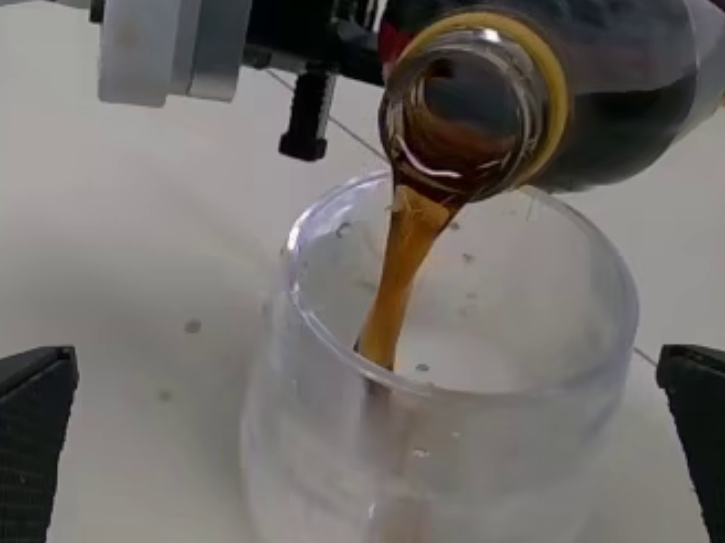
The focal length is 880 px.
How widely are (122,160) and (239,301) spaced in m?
0.129

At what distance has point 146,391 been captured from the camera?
0.337m

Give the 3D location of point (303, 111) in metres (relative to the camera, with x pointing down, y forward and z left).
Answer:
(-0.043, 0.230, 0.016)

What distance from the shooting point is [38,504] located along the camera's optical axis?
0.282 feet

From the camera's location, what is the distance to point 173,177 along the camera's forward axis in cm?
45.3

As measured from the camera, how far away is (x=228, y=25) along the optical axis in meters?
0.191

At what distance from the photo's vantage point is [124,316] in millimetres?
369

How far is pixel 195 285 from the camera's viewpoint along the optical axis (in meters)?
0.390

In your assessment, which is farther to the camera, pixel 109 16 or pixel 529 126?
pixel 109 16

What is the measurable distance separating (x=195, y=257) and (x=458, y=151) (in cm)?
27.9

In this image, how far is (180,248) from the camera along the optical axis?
409 mm

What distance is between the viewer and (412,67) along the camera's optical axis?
14.1cm

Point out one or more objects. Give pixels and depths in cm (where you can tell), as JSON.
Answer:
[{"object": "drink", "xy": [396, 279], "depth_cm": 16.4}, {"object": "wine glass", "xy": [432, 422]}]

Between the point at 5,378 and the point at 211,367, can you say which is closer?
the point at 5,378

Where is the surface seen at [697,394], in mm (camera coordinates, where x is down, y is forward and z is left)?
(14, 99, -37)

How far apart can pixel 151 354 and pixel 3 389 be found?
0.280m

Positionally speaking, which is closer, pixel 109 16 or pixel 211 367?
pixel 109 16
